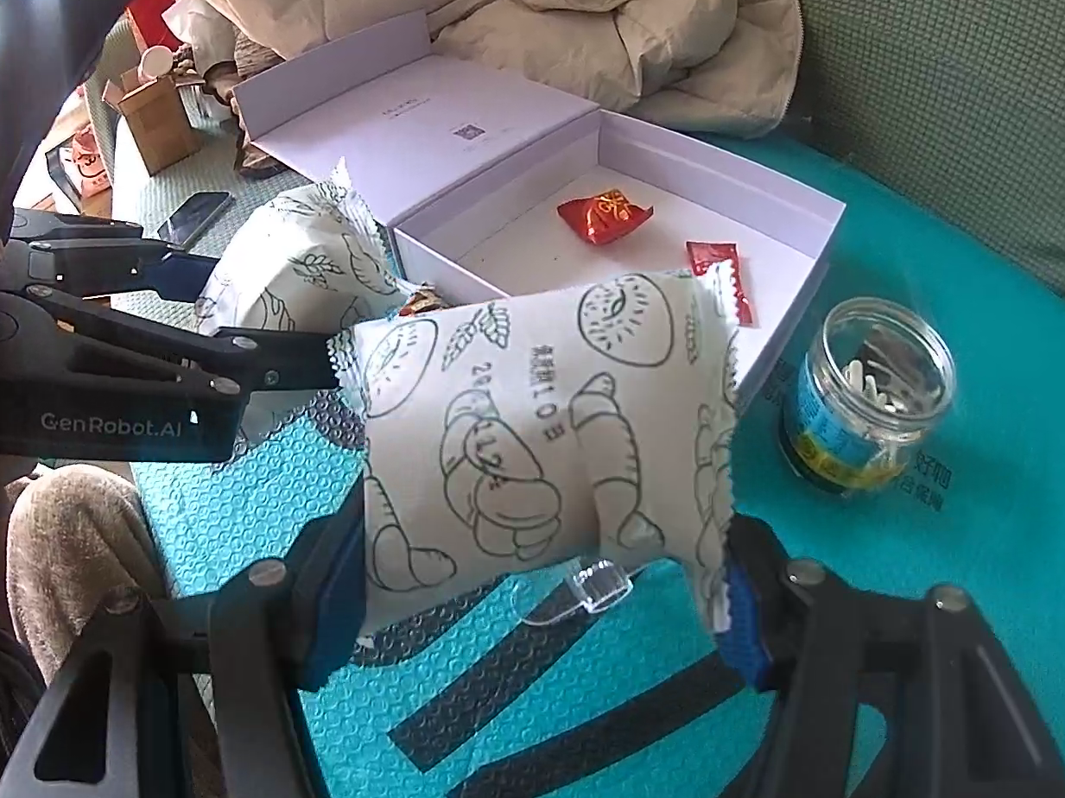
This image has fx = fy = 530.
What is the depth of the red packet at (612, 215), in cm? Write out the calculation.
Physical size ≈ 6.2 cm
Edges: (569, 227), (651, 206)
Size in pixels = √((651 − 569)² + (227 − 206)²) = 85 px
Distance = focal length × physical size ÷ size in pixels = 530 × 6.2 ÷ 85 = 38.7 cm
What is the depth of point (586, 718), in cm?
17.7
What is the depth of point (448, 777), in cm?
16.0
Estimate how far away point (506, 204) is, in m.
0.384
